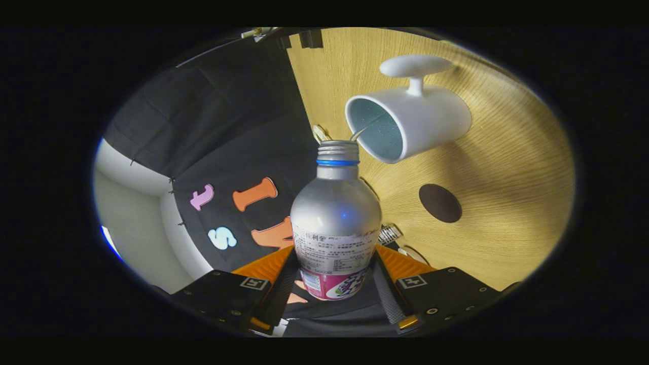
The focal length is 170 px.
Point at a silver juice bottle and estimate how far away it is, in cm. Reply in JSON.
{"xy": [336, 208], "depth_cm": 9.0}
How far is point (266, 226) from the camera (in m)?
0.68
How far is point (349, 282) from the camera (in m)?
0.11
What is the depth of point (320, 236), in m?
0.09
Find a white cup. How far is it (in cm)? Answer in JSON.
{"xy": [420, 113], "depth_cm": 7.5}
